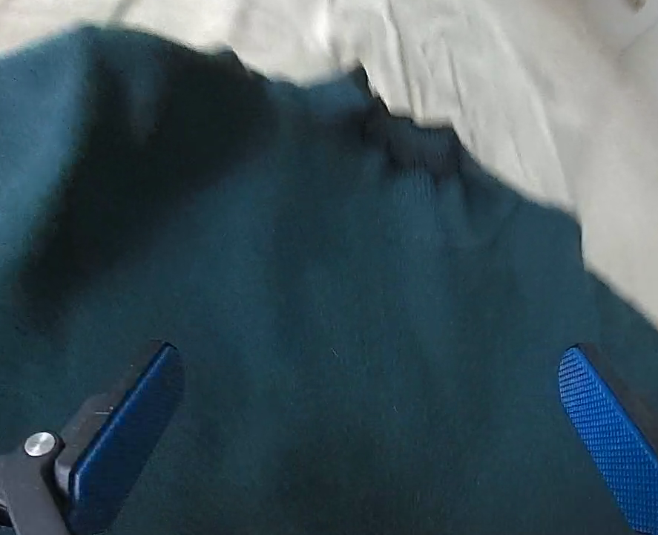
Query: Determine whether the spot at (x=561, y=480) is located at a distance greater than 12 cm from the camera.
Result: Yep
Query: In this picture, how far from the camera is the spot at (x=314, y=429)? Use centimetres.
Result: About 14.2 cm
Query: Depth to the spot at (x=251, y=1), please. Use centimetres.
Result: About 24.3 cm
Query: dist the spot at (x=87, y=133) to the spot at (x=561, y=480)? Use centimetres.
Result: About 25.3 cm
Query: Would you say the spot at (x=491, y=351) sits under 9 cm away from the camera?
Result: Nope
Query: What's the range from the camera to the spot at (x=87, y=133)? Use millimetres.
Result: About 128 mm
